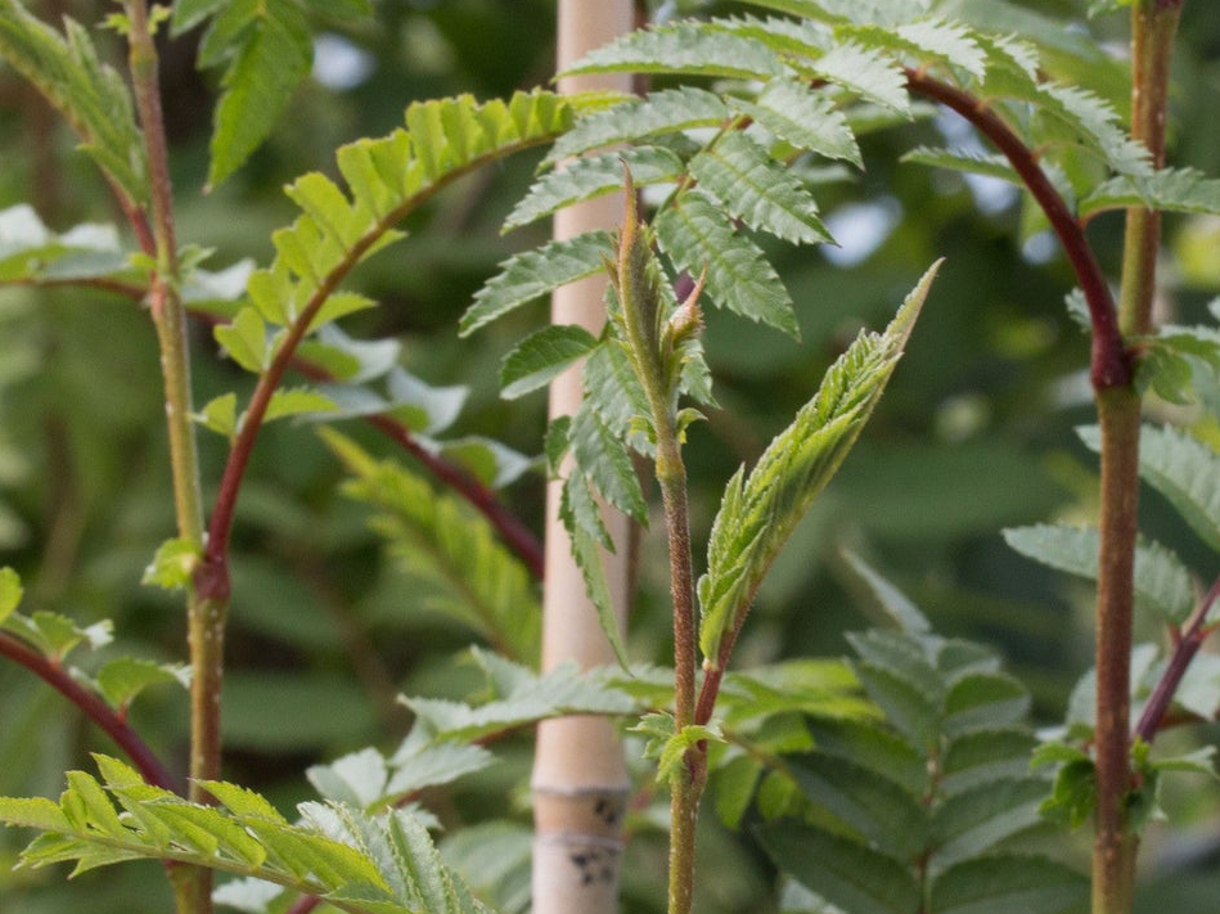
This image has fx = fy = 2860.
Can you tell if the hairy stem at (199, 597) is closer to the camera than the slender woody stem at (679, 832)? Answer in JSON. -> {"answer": false}
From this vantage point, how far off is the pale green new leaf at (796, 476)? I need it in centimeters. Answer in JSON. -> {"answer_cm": 49.2}
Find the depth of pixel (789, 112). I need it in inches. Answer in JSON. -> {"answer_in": 21.3}
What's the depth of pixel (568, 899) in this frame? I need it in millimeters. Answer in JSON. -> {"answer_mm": 623}
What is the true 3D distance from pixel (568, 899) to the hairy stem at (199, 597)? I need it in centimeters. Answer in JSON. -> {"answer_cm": 10.4}
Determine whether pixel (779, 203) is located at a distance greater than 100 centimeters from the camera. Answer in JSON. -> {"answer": false}
